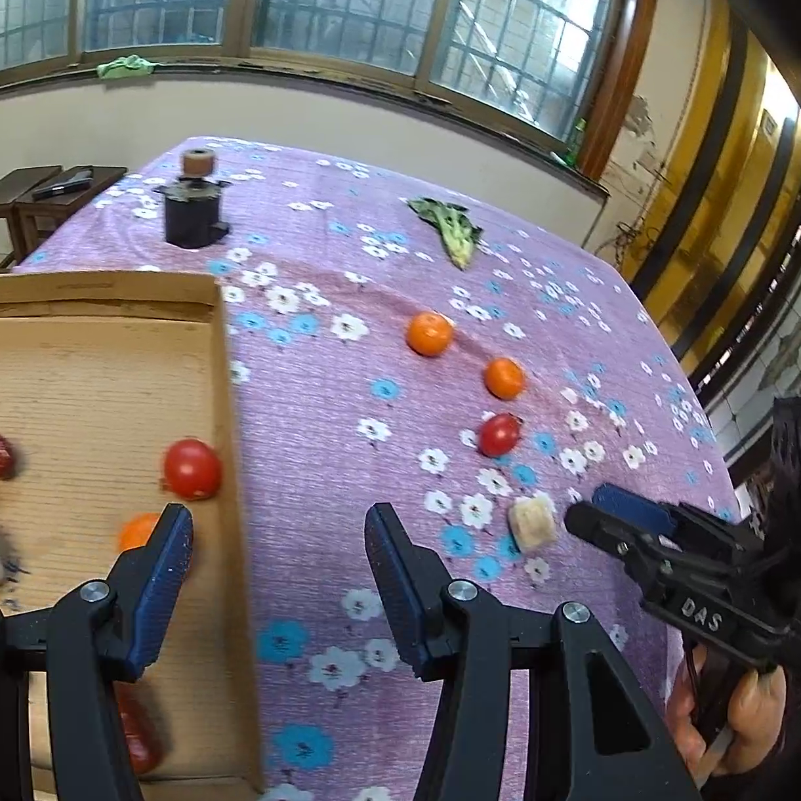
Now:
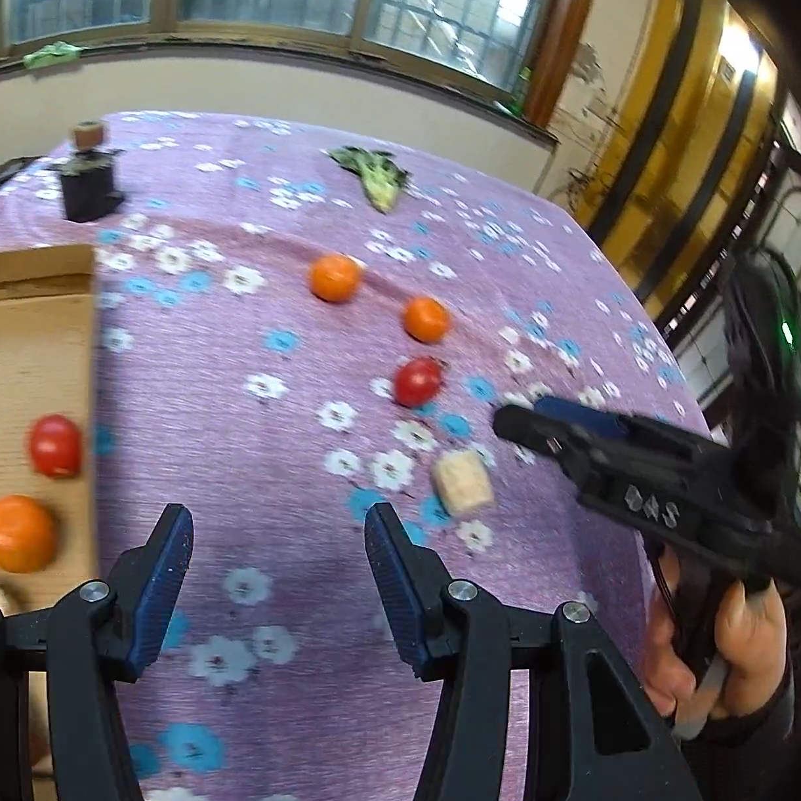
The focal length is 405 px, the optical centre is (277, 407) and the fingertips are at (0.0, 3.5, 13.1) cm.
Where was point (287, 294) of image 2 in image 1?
[386, 344]
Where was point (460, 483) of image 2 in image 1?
[530, 525]
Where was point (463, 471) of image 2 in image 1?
[533, 515]
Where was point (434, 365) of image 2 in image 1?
[514, 422]
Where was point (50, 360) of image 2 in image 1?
[169, 383]
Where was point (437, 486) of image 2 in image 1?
[512, 526]
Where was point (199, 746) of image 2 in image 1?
[309, 745]
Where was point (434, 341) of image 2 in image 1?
[510, 398]
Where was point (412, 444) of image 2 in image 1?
[492, 489]
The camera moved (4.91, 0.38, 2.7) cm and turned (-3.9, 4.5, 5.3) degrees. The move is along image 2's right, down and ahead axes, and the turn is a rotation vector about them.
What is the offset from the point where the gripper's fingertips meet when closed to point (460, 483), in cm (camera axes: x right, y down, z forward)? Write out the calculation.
Match in image 1: (530, 525)
Lens distortion: too large to triangulate
Depth by eye ≈ 18.9 cm
Right of the camera ≈ 9.3 cm
Down from the camera ≈ 3.8 cm
Offset = (right, down, depth) − fingertips = (9.3, 3.8, 18.9) − (0.0, 3.5, 13.1) = (9.3, 0.3, 5.8) cm
Is that point where the fingertips would close? no
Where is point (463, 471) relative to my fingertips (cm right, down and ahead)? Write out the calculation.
Match in image 1: (533, 515)
Lens distortion: too large to triangulate
Depth by eye ≈ 19.1 cm
Right of the camera ≈ 9.6 cm
Down from the camera ≈ 3.3 cm
Offset = (right, down, depth) − fingertips = (9.6, 3.3, 19.1) − (0.0, 3.5, 13.1) = (9.6, -0.2, 6.0) cm
Is that point where the fingertips would close? no
